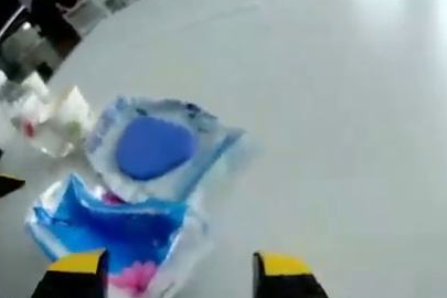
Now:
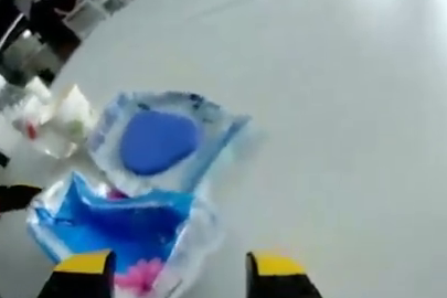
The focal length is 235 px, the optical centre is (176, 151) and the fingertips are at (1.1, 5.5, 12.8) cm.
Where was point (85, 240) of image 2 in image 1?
[82, 240]
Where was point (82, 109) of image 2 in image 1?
[81, 111]
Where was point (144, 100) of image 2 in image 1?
[142, 106]
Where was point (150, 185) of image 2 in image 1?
[146, 192]
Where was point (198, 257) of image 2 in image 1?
[189, 262]
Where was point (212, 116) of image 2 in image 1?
[207, 126]
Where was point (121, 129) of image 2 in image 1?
[119, 133]
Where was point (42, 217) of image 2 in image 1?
[40, 217]
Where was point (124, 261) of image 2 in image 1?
[119, 262]
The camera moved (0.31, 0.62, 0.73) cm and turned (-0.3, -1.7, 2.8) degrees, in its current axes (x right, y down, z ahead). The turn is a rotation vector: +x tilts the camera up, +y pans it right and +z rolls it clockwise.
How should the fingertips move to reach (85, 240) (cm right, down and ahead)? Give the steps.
Same point in image 1: (82, 240)
Lens distortion: too large to triangulate
Depth ≈ 15.0 cm
Right of the camera ≈ -6.5 cm
Down from the camera ≈ 6.4 cm
From the fingertips = (right, down, depth) - fingertips = (-6.5, 6.4, 15.0) - (1.1, 5.5, 12.8) = (-7.6, 0.9, 2.2) cm
Between the fingers? no
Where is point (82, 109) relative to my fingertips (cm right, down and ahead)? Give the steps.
Same point in image 1: (81, 111)
Lens distortion: small
Without the rotation = (81, 111) rotated by (0.3, 1.7, -2.8) degrees = (87, 115)
Disparity in y = 115 - 109 = 6 px, too small to triangulate
Depth ≈ 29.6 cm
Right of the camera ≈ -12.8 cm
Down from the camera ≈ -5.6 cm
From the fingertips = (right, down, depth) - fingertips = (-12.8, -5.6, 29.6) - (1.1, 5.5, 12.8) = (-13.9, -11.1, 16.8) cm
Between the fingers? no
